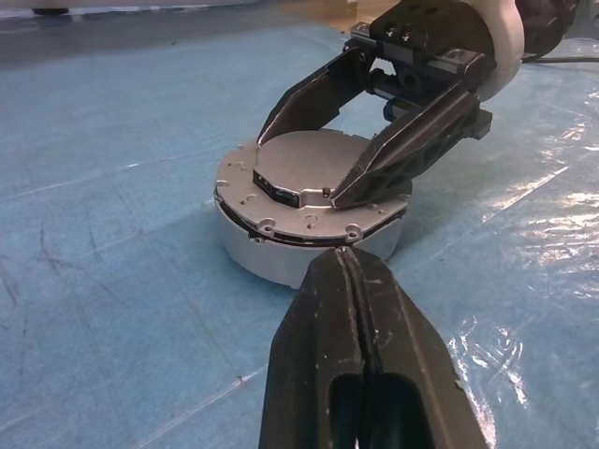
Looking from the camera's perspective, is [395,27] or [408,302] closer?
[408,302]

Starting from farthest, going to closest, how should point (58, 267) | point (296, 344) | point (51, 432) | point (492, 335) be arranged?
1. point (58, 267)
2. point (492, 335)
3. point (51, 432)
4. point (296, 344)

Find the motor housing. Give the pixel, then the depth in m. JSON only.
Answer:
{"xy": [281, 252], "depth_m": 0.150}

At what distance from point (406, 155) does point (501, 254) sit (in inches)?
3.45

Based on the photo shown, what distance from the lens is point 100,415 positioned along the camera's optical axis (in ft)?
0.40

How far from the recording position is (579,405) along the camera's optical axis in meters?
0.13

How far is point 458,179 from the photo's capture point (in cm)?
24.6

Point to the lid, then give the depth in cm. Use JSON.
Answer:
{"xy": [313, 182], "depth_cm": 15.7}

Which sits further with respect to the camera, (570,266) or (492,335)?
(570,266)

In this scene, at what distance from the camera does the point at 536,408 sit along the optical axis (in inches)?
5.12

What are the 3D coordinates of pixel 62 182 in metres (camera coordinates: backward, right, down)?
(-0.226, -0.150, -0.028)

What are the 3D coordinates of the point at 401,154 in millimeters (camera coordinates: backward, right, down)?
(-145, 39, -29)

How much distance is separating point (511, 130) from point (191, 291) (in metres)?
0.29

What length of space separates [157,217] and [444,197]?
0.17m

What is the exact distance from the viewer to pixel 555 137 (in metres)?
0.30

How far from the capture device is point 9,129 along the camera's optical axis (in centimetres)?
27.0

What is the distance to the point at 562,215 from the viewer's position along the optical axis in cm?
21.8

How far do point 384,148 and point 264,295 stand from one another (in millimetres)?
81

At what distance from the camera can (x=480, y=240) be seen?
0.20 m
